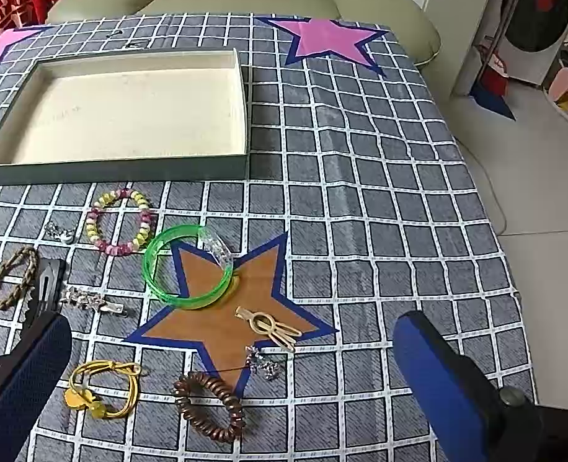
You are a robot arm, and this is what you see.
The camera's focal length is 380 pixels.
[request] Is it the shallow tray at pixel (117, 172) or the checked table at pixel (365, 168) that's closer to the camera? Format: JSON
[reply] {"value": "shallow tray"}
[request] Which one is more in the foreground, point (506, 275) or point (217, 451)? Format: JSON
[reply] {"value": "point (217, 451)"}
[request] How far from the camera would you say point (531, 8) is, in millimeters? No need to be exact. Format: JSON
[reply] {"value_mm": 1319}
[request] Hey, which is nearer the camera, point (480, 6) or point (306, 181)? Format: JSON
[reply] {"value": "point (306, 181)"}
[request] how far away is point (15, 141) from the camera in this shot
(Unit: millimeters) No need to be exact. Format: JSON
[reply] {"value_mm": 367}
[request] Judging from the image, how far is point (15, 141) from point (217, 451), in millimeters? No need to be exact. Format: JSON
[reply] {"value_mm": 404}
[request] What depth does the camera see point (399, 291) at, in millimeters? No need to be exact. Format: JSON
[reply] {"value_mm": 332}
